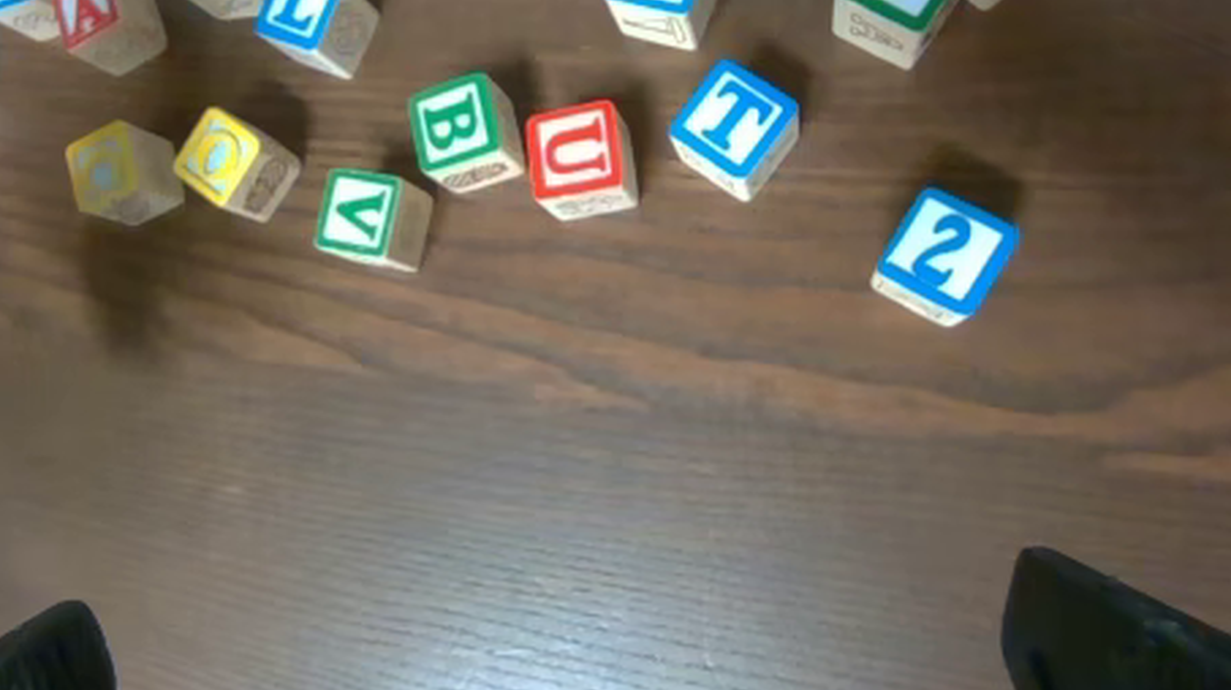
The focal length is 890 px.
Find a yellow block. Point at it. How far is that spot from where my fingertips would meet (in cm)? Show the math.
Where the fingertips would meet: pixel (525, 651), depth ≈ 9.5 cm
Yellow block: pixel (218, 153), depth ≈ 33.2 cm
Ahead = object depth − fingertip depth = 33.2 − 9.5 = 23.7 cm
Right of the fingertips ≈ -11.6 cm
Down from the fingertips ≈ -10.1 cm
Total distance = √(ahead² + right² + down²) = √(23.7² + (-11.6)² + (-10.1)²) = 28.3 cm
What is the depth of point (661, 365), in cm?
30.5
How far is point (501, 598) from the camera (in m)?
0.313
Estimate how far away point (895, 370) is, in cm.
28.2
